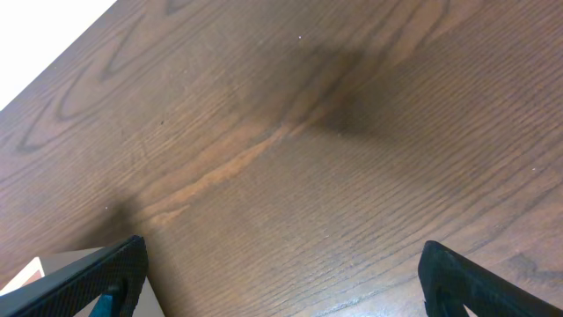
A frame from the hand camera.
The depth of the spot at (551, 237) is 206 mm.
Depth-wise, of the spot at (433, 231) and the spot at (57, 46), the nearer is the spot at (433, 231).
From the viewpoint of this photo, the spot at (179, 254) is 314 mm away.
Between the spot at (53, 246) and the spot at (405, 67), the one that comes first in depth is the spot at (405, 67).
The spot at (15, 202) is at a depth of 434 mm.
